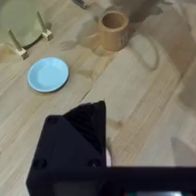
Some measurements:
the cup at [113, 30] distance to camera ... 41 centimeters
the blue plate at [49, 75] grasp width ... 8 centimeters
the blue plate at [49, 75] range from camera ... 43 centimeters
